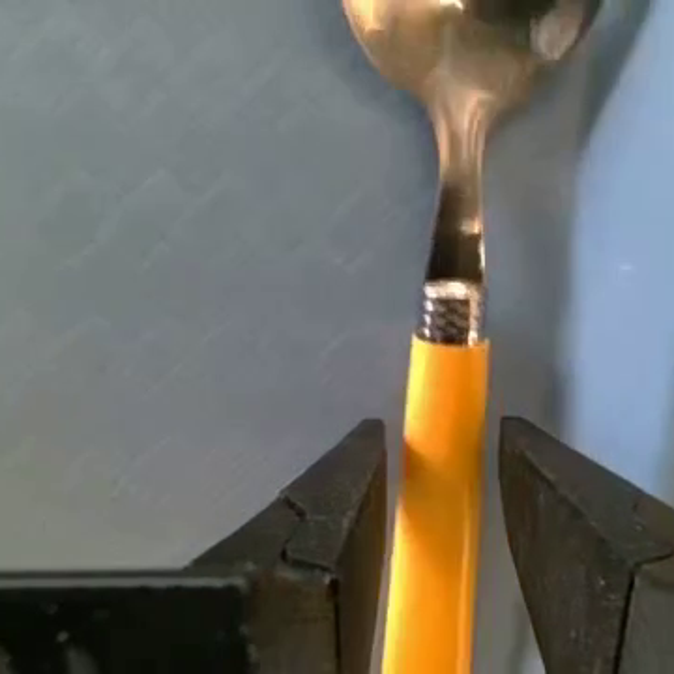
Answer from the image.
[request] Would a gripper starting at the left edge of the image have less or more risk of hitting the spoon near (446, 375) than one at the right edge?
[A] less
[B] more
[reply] A
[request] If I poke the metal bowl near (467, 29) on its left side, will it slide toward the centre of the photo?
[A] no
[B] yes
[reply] A
